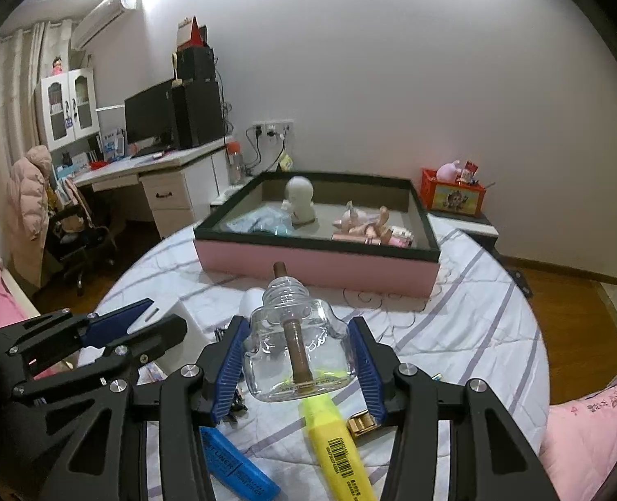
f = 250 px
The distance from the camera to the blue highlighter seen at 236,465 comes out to 11cm.
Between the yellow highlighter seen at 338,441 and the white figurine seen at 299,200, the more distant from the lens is the white figurine.
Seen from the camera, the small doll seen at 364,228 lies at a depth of 30cm.
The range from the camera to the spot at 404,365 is 8cm.
